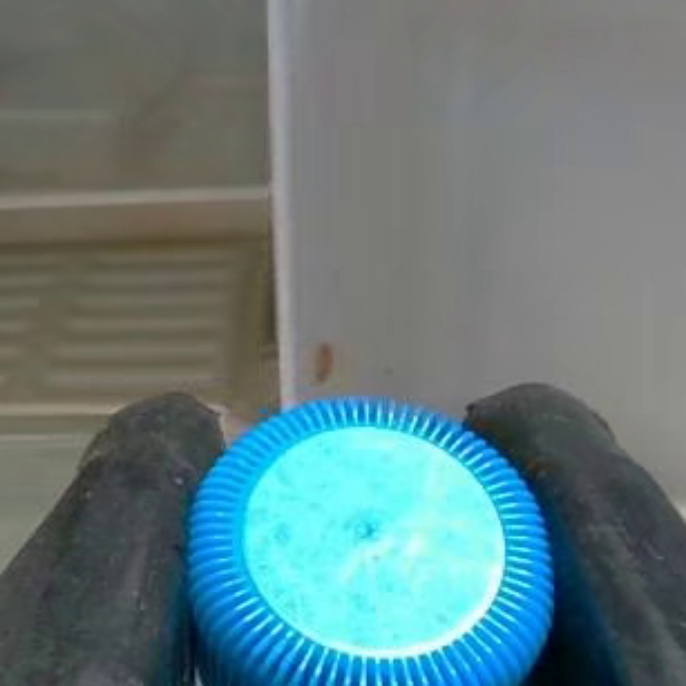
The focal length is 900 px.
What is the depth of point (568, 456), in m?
0.078
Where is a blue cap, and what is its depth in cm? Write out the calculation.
Position in the image: (369, 561)
Opposite edges: (191, 597), (550, 597)
Span in the image = 550 - 191 = 359 px
True span: about 2.8 cm
Depth = focal length * true span / span in the image = 900 * 2.8 / 359 = 7.0 cm
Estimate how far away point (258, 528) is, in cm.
7.3
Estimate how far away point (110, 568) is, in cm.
6.6
